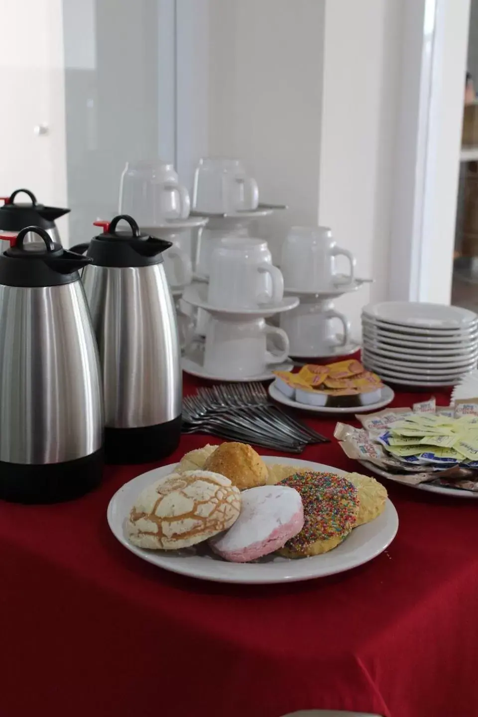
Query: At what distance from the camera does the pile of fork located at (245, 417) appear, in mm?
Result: Around 1532 millimeters.
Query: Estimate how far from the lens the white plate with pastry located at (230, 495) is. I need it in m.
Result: The camera is 1.16 meters from the white plate with pastry located at (230, 495).
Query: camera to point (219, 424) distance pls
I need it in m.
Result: Roughly 1.51 meters from the viewpoint.
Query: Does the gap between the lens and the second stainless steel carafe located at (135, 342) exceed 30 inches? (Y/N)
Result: Y
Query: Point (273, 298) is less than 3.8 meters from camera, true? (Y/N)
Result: Y
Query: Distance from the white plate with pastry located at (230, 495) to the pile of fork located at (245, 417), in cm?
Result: Roughly 37 centimeters in a straight line.
